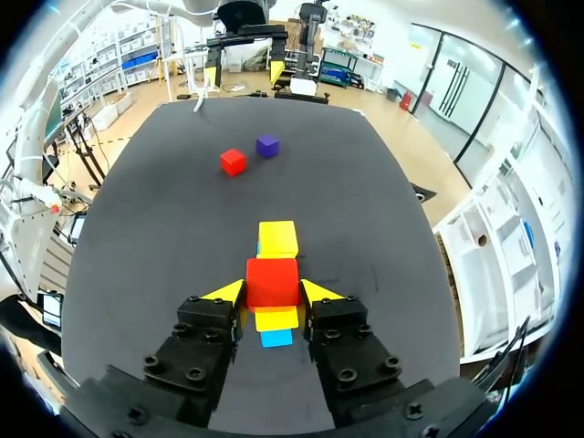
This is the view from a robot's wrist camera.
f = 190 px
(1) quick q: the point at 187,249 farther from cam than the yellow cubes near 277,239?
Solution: yes
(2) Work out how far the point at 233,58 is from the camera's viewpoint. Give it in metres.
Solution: 2.851 m
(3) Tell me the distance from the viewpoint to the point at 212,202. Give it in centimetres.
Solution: 27.6 cm
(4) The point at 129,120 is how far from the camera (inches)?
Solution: 74.9 in
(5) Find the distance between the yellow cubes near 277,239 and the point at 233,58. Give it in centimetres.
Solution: 420.4 cm
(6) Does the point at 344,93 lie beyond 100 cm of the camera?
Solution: yes
